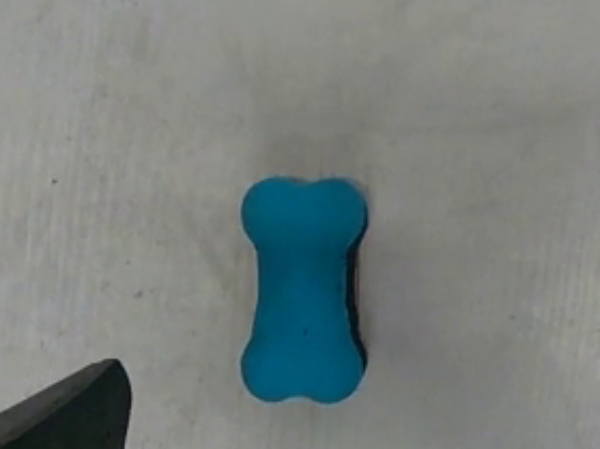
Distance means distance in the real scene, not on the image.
A straight line from the spot at column 327, row 117 to the spot at column 140, row 422 would be 127mm long.
In this image, the depth of the spot at column 463, row 205 is roughly 288mm.
The distance between the lens and the spot at column 327, row 117 is 295mm.
The camera sees the spot at column 158, row 13 at a depth of 305mm.
The segment joining the spot at column 158, row 13 and the spot at column 362, row 344 has a length of 136mm.
The spot at column 362, row 344 lies at roughly 289mm from the camera.
Taking depth into account, the spot at column 59, row 160 and the spot at column 463, row 205 are 144mm apart.
The distance from the camera to the spot at column 140, row 422 is 301mm.
